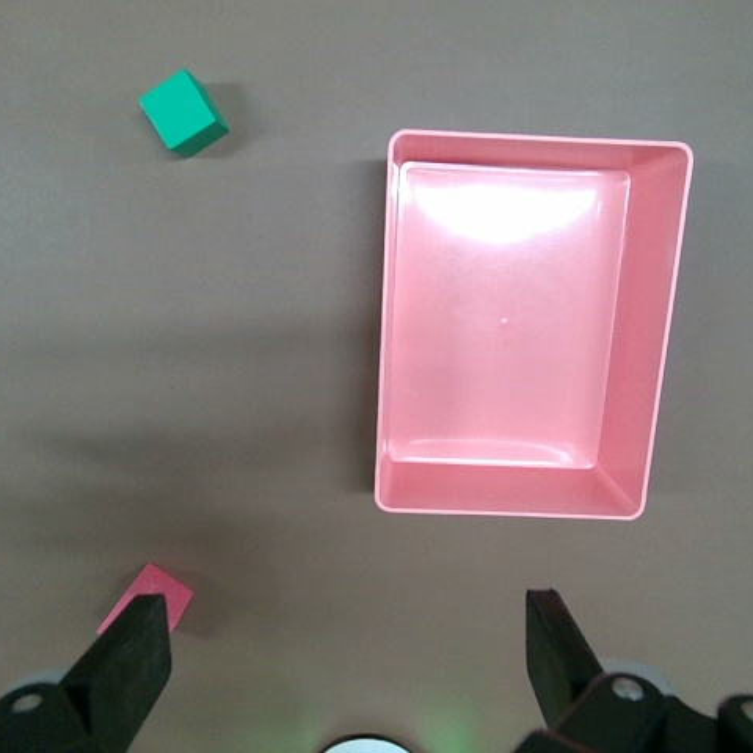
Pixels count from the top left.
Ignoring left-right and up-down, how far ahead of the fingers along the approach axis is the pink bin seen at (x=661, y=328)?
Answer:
357 mm.
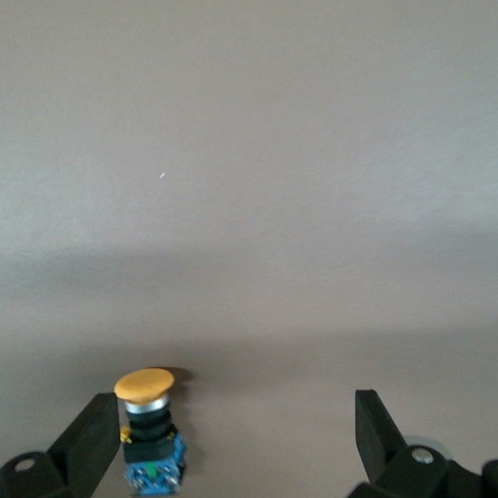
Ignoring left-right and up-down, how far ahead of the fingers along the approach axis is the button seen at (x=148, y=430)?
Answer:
94 mm.
